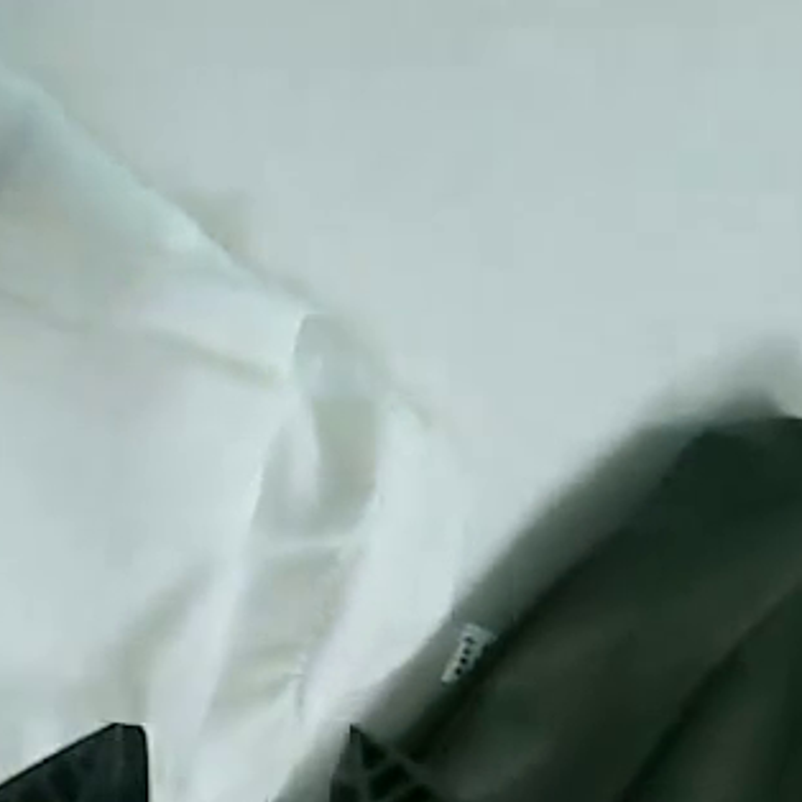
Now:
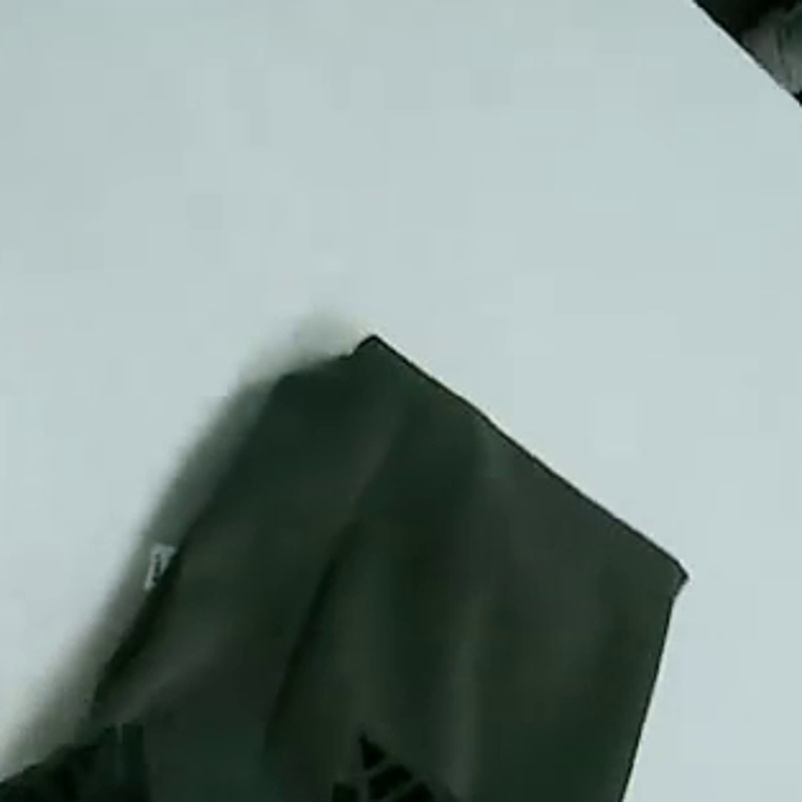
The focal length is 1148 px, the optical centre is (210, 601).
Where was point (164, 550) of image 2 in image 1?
[479, 634]
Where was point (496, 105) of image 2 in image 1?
out of view
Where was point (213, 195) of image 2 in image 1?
[676, 147]
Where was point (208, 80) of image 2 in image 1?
out of view
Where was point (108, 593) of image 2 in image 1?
[394, 668]
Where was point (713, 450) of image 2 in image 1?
out of view
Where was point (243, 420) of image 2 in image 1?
[629, 470]
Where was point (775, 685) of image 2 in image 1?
out of view
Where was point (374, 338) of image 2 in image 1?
out of view
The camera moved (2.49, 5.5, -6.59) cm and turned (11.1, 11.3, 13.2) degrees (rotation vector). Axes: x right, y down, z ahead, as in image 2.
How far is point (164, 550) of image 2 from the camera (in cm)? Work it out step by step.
Same point in image 1: (479, 634)
Lens distortion: small
Without the rotation = (479, 634) rotated by (-11.1, -11.3, -13.2) degrees = (278, 819)
Parallax in y = 819 - 550 = 269 px
Pixels from centre = 819 - 601 = 218 px
Depth = (focal length · move down - pixels from centre · move ahead) / parallax = (1148 · 5.5 - 218 · (-6.59)) / 269 = (6314 - (-1436.62)) / 269 = 7750.62 / 269 = 28.8 cm
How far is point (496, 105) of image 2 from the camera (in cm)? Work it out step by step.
Same point in image 1: out of view, so can't triangulate
Depth by eye ≈ 34.8 cm
